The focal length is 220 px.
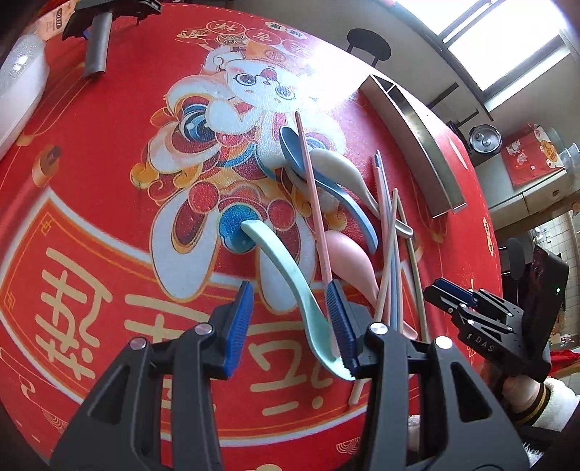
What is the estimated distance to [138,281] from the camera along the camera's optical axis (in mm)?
125

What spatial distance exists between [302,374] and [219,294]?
0.297 ft

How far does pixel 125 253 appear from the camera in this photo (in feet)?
0.413

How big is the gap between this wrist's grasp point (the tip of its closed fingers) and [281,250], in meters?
0.034

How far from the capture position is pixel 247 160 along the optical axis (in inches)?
7.51

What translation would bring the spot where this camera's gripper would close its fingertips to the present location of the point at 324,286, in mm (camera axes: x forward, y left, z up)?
(48, -29, -9)

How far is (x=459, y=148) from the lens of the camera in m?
0.549

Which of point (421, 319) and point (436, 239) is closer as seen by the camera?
point (421, 319)

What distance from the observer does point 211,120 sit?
0.188 metres

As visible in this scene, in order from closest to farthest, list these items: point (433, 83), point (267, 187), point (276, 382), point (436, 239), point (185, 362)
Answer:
point (185, 362), point (276, 382), point (267, 187), point (436, 239), point (433, 83)

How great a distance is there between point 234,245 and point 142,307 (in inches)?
3.24

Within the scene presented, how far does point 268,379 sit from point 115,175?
19.9cm

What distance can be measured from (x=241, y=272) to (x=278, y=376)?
84 millimetres

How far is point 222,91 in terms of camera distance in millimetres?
207

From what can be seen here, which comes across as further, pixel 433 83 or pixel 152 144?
pixel 433 83

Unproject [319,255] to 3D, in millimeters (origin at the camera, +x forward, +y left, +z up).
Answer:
(190, -25, -20)

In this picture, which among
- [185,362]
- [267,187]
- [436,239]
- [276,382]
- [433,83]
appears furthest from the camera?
[433,83]

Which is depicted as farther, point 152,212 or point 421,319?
point 421,319

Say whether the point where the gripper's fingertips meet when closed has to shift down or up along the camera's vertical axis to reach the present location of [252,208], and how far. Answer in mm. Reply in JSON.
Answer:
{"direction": "up", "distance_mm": 55}

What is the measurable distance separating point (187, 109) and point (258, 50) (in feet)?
0.632

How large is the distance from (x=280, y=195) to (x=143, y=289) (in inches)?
5.29

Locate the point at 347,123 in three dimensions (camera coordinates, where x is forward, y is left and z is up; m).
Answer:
(0.278, -0.079, 0.151)

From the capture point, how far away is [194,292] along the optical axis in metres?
0.140

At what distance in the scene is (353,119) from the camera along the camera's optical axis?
11.39 inches

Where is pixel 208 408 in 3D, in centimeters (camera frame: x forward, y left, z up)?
(4.2, 2.1, -4.7)

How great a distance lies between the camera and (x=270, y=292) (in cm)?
16.3

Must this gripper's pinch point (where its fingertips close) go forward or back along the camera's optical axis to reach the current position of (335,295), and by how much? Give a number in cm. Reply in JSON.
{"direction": "back", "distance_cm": 3.0}
